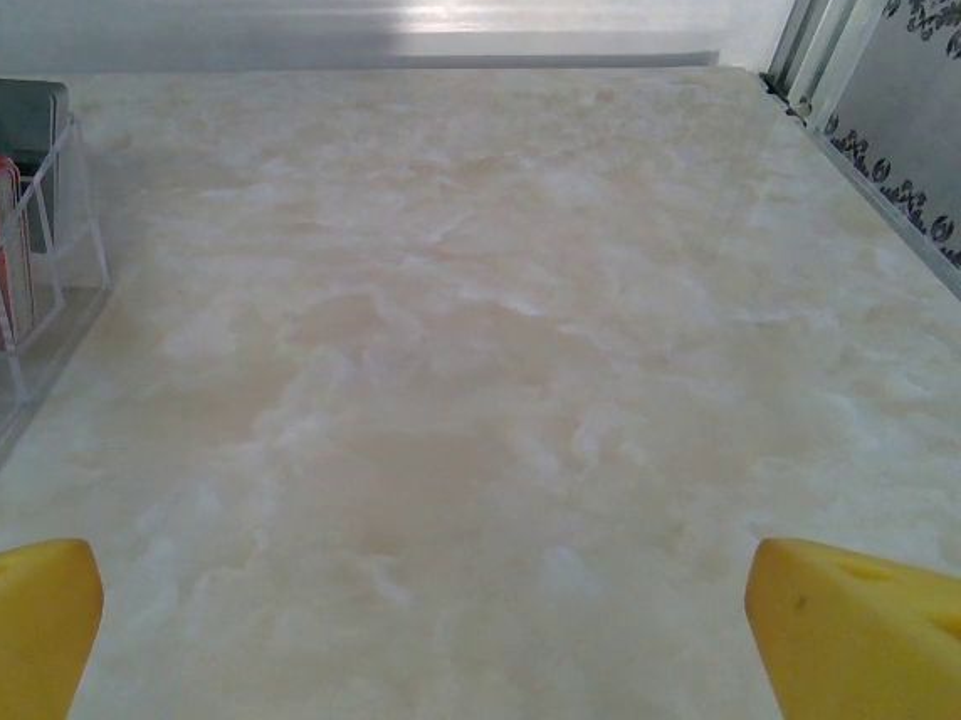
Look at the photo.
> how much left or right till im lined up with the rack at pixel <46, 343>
5.2in left
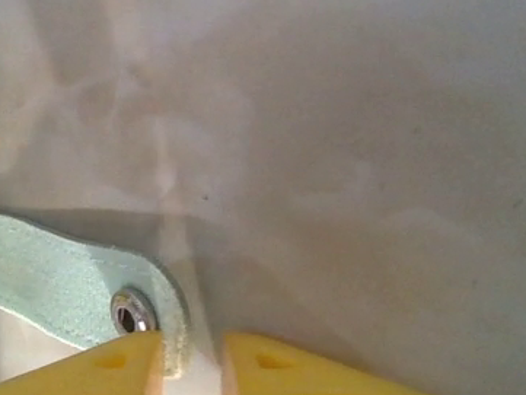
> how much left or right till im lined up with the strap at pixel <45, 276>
1.2in left
